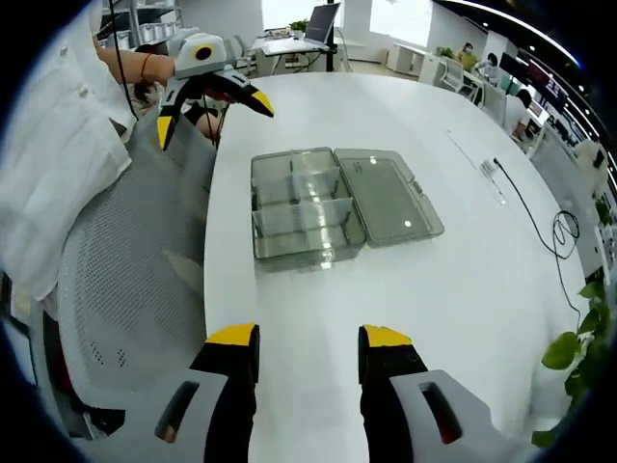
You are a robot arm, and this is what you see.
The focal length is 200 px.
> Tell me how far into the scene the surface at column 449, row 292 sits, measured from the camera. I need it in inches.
8.5 inches.
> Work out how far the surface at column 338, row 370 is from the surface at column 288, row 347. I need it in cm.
5.9 centimeters.
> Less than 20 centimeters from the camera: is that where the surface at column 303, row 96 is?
No.
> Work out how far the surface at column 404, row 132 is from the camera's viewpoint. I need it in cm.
39.8 centimeters.
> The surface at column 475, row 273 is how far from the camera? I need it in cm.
22.7 centimeters.
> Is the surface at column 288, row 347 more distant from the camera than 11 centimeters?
Yes.
